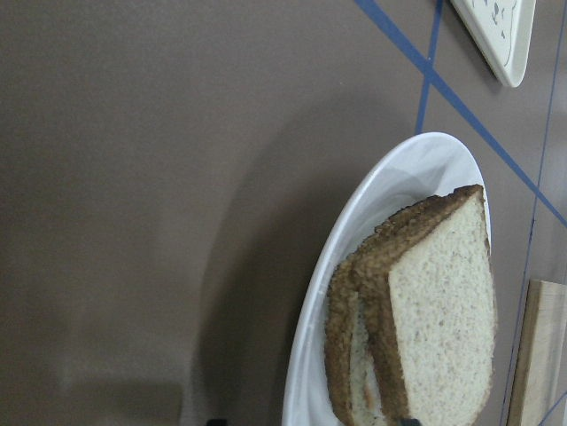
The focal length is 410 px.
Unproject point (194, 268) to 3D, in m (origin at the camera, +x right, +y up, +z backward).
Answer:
(-0.032, -0.019, -0.146)

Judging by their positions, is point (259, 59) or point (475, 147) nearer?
point (259, 59)

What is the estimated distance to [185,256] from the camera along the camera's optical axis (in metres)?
0.143

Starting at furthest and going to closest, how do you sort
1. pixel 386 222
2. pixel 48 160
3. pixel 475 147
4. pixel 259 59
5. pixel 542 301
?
pixel 542 301 > pixel 475 147 > pixel 386 222 > pixel 259 59 > pixel 48 160

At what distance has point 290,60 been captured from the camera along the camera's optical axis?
0.559 ft

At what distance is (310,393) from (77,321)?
0.117 meters

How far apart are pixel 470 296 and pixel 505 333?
35.2cm

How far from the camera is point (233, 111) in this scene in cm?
15.1

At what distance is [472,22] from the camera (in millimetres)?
292

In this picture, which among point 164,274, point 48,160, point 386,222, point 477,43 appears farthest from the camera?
point 477,43

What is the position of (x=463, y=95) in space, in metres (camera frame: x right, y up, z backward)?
(0.139, 0.093, -0.318)

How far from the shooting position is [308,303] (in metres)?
0.146

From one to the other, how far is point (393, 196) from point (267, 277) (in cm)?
8.4

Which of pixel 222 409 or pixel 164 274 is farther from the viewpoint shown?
pixel 222 409

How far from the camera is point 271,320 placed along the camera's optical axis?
0.590 ft

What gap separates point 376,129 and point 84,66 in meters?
0.157

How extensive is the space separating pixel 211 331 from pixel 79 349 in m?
0.048

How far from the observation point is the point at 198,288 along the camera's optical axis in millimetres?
149

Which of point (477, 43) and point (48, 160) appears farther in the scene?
point (477, 43)

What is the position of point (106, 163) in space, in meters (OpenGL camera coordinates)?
(-0.051, 0.015, -0.119)

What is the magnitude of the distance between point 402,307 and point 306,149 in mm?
79

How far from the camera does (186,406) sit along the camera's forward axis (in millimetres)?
150

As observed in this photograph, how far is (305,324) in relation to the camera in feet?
0.476
